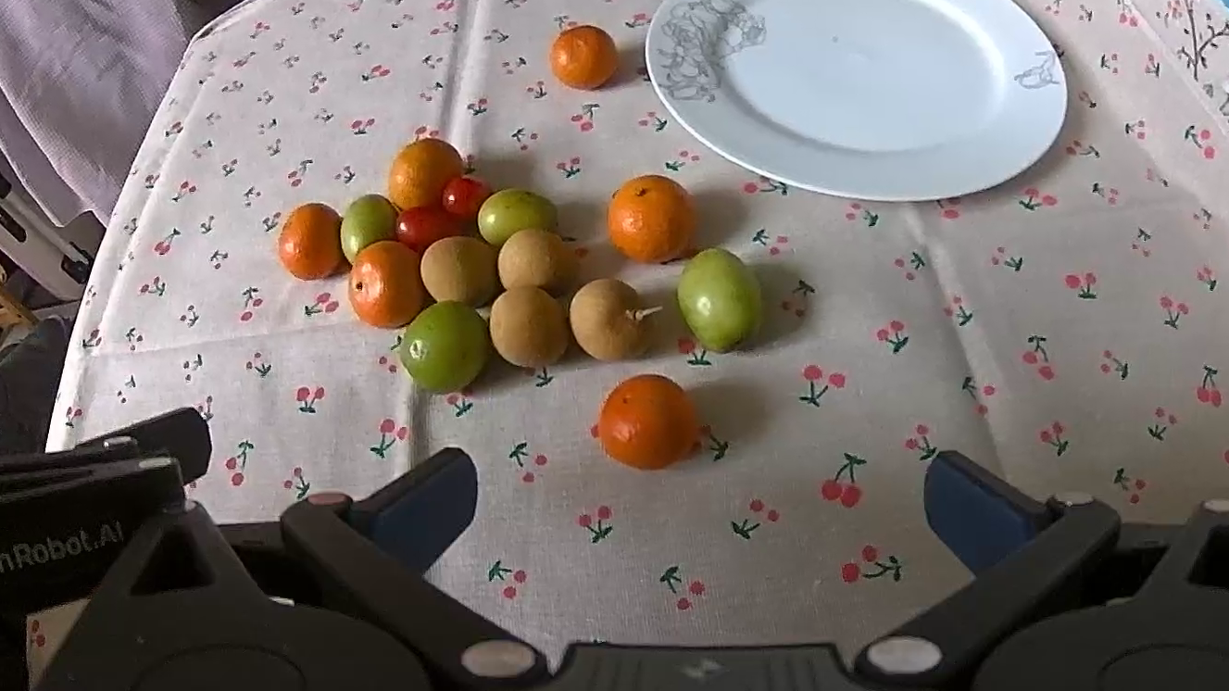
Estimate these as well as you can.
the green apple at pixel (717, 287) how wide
roughly 0.03 metres
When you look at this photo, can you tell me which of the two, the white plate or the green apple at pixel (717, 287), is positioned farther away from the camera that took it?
the white plate
